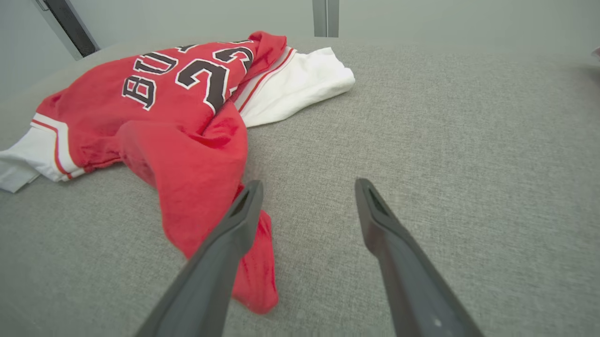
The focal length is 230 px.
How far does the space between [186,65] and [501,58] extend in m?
0.36

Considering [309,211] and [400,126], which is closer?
[309,211]

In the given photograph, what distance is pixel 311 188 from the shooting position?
0.553 feet

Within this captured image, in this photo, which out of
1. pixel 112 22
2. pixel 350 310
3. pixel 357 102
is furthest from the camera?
pixel 112 22

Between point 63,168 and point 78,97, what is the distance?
0.327ft

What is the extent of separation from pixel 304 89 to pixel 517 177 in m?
0.18

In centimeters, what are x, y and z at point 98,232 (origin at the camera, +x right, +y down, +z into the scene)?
(-15.4, 5.0, 17.2)

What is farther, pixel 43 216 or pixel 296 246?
pixel 43 216

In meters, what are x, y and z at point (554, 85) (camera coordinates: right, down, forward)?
(0.265, -0.086, 0.228)

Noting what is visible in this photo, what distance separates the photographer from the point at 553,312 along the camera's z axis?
0.11 metres

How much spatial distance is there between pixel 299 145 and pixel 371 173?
0.06 meters

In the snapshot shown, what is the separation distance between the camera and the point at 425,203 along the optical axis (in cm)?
15.2

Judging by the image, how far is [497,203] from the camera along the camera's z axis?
147 millimetres

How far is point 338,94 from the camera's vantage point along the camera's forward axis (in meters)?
0.23

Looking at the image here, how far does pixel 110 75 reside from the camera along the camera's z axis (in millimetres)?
239

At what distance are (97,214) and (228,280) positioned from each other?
0.18 meters

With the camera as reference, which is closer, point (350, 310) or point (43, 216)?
point (350, 310)

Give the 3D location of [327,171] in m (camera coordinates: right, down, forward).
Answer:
(0.022, 0.003, 0.177)

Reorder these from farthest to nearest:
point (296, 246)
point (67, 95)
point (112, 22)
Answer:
point (112, 22) → point (67, 95) → point (296, 246)

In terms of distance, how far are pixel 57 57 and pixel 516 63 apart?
46.52 inches

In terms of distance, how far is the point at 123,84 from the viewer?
0.758ft

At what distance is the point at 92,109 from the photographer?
232 mm

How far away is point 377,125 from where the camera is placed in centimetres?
20.3
